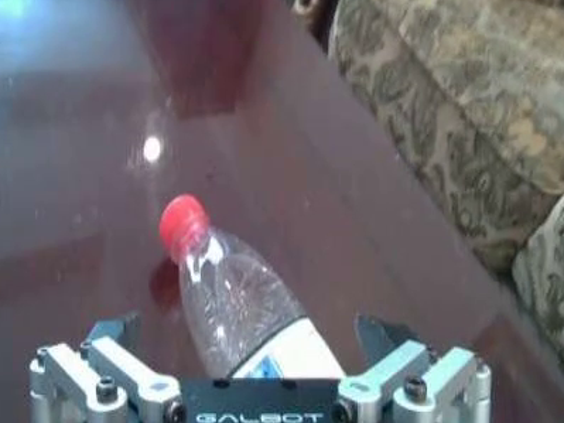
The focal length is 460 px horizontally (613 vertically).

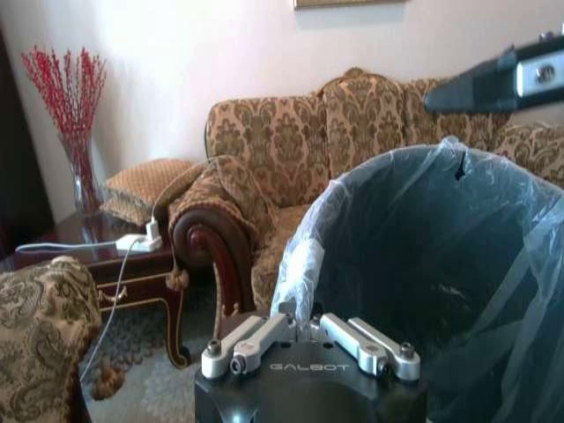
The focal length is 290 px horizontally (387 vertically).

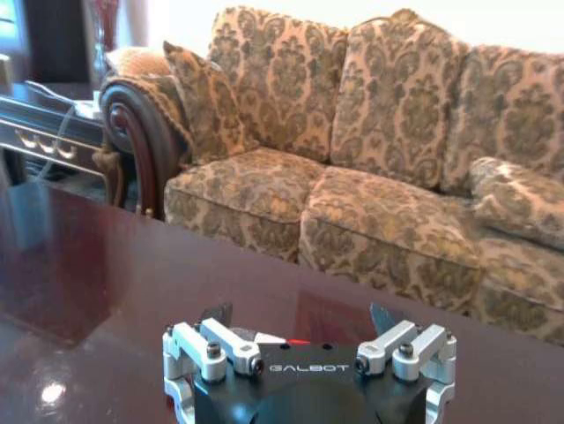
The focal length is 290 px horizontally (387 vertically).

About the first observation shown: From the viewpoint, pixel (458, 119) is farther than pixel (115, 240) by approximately 51.4 cm.
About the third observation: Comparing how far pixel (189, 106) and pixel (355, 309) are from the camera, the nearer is pixel (355, 309).
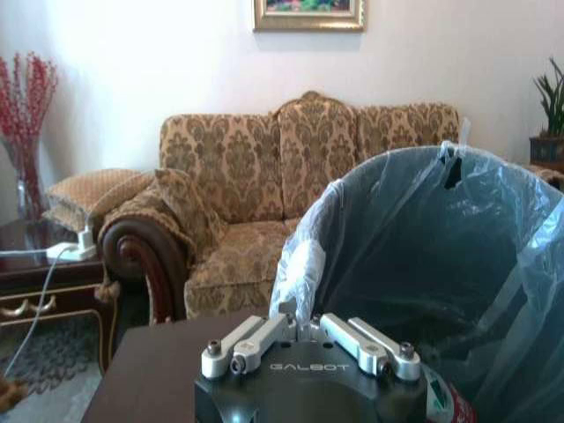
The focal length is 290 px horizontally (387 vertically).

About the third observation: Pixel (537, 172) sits 123.3 cm from the camera.
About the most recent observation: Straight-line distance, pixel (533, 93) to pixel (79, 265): 334.8 cm.
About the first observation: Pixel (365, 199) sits 47.0 cm from the camera.
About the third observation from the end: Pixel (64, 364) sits 70.1 cm from the camera.
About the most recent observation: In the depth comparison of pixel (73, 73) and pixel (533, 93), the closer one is pixel (73, 73).
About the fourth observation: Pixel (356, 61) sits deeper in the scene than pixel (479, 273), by 184.9 cm.
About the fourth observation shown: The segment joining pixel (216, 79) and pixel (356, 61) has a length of 103.0 cm.
